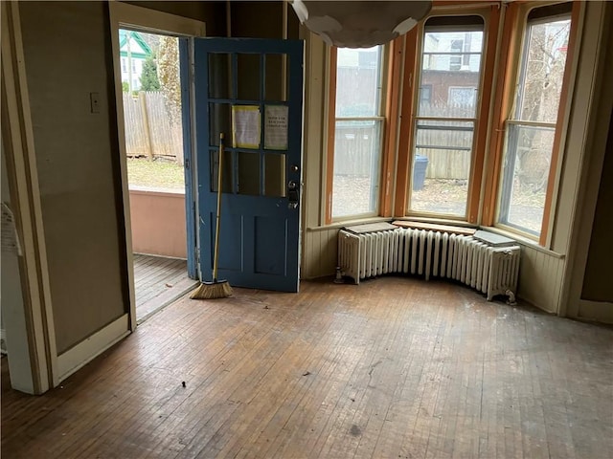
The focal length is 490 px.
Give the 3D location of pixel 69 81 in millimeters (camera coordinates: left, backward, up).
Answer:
(1320, -2736, 824)

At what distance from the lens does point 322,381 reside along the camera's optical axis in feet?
9.68

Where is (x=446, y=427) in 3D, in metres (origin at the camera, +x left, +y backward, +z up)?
(-0.73, -2.55, -1.03)

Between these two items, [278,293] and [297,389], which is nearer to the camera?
[297,389]

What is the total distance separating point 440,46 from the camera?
14.6 ft

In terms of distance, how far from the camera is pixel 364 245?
4438 millimetres

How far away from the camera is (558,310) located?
3916 millimetres

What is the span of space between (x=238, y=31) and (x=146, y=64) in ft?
7.01

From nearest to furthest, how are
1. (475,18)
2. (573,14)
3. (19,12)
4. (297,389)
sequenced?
1. (19,12)
2. (297,389)
3. (573,14)
4. (475,18)

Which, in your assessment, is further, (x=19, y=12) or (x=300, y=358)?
(x=300, y=358)

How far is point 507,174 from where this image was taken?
445 cm

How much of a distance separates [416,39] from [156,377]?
355cm

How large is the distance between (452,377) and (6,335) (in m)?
2.59

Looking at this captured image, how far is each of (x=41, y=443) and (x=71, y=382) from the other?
53cm

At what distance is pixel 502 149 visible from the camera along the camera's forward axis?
4.42 meters

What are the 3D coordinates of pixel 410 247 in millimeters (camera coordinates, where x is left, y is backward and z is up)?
(-980, -4637, -167)

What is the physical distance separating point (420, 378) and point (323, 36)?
89.6 inches

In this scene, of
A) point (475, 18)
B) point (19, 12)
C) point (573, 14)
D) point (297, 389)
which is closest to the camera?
point (19, 12)

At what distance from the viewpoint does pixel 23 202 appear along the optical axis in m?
2.51

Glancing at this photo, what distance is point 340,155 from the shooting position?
4.57 m

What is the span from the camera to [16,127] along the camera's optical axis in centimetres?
242

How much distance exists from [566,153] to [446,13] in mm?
1645

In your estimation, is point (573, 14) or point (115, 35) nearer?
point (115, 35)
